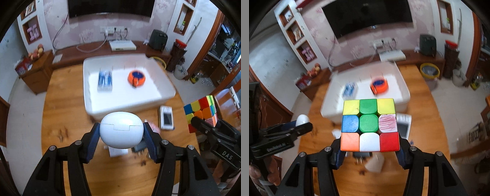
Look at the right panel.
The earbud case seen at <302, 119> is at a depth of 5.6 in.
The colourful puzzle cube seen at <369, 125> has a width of 2.0 in.
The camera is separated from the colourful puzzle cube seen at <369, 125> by 3.3 in.
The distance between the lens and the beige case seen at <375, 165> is 8.6 in.
